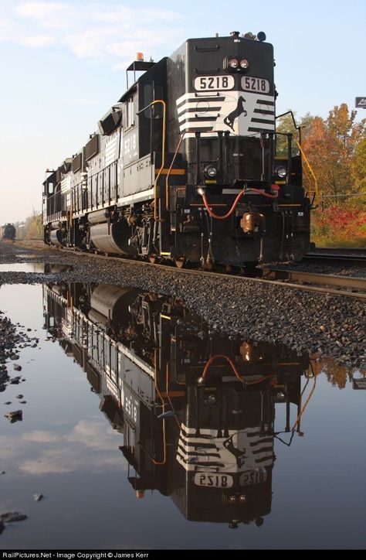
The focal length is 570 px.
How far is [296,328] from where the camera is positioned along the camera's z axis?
5.83 metres

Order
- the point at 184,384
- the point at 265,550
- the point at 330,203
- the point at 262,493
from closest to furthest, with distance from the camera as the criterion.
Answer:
the point at 265,550 < the point at 262,493 < the point at 184,384 < the point at 330,203

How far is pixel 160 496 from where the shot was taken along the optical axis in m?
2.42

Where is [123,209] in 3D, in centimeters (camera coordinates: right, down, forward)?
(-159, -188, 1508)

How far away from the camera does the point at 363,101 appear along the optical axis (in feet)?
45.8

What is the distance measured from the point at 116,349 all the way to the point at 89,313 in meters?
2.31

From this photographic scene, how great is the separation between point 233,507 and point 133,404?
57.0 inches

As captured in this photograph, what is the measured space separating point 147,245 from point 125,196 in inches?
91.8

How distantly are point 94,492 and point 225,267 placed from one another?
33.3 ft

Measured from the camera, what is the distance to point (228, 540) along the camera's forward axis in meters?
2.05

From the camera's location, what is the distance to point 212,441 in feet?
9.80

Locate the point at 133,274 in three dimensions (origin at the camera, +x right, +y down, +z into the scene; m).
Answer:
(-1.06, -0.11, 12.21)

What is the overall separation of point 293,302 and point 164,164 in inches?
182

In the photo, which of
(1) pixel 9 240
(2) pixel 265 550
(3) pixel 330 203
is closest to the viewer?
(2) pixel 265 550

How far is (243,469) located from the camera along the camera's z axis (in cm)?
264

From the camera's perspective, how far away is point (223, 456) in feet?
9.15

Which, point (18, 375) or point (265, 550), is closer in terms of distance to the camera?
point (265, 550)

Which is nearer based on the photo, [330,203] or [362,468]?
[362,468]

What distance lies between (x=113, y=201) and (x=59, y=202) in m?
16.0

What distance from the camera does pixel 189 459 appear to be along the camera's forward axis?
275 centimetres

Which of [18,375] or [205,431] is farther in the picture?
[18,375]

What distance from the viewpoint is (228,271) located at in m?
11.9

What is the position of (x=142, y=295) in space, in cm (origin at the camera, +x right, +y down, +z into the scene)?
(-66, 24, 917)
